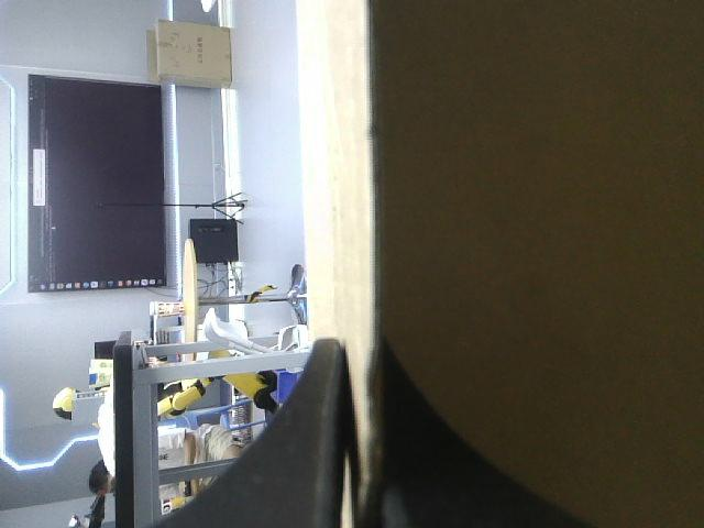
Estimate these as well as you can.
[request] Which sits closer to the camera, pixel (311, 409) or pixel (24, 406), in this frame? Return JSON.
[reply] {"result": "pixel (311, 409)"}
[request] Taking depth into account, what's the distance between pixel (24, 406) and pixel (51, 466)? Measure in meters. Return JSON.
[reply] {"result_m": 0.55}
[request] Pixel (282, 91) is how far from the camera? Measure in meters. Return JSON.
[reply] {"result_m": 4.23}
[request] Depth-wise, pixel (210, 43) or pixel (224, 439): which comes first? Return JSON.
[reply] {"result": "pixel (224, 439)"}
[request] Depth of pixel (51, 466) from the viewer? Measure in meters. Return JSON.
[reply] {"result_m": 4.51}
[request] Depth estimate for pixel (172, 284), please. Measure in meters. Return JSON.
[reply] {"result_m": 5.03}
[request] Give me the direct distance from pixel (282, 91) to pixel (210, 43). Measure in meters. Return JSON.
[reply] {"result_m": 1.54}
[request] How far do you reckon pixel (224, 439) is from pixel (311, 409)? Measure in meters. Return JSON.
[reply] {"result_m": 4.47}
